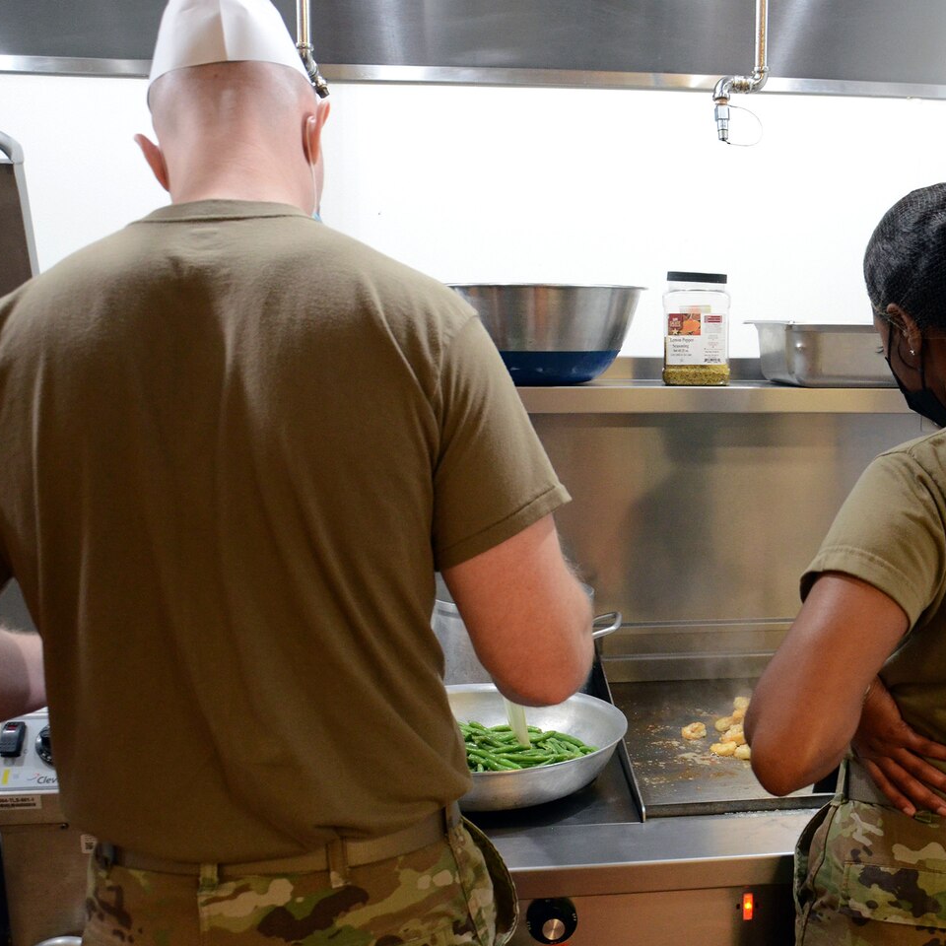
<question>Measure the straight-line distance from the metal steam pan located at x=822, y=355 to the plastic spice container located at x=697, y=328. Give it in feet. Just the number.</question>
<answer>0.7</answer>
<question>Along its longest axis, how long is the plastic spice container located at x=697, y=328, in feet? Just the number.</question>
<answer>0.6</answer>
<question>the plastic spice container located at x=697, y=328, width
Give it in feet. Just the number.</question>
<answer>0.4</answer>
